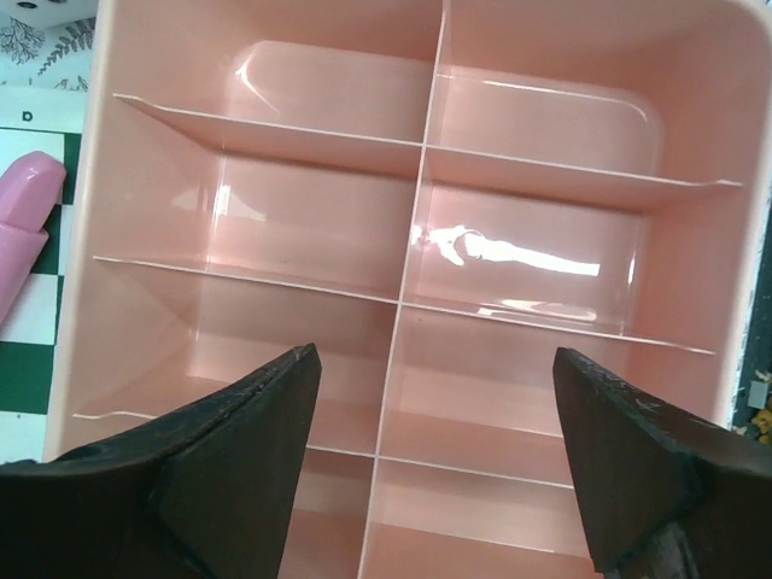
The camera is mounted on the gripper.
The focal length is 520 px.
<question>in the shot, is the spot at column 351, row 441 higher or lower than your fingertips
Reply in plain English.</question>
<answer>The spot at column 351, row 441 is lower in the shot.</answer>
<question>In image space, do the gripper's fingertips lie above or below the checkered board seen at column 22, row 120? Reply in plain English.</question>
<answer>The gripper's fingertips appear below the checkered board seen at column 22, row 120 in the image.</answer>
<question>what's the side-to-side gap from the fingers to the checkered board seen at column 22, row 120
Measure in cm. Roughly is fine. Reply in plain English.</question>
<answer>The lateral offset of the checkered board seen at column 22, row 120 from the gripper fingertips is 22 cm to the left.</answer>
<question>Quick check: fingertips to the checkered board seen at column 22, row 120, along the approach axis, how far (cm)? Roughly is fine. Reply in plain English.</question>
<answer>Along where the gripper points, the separation between its tips and the checkered board seen at column 22, row 120 is 16 cm.</answer>
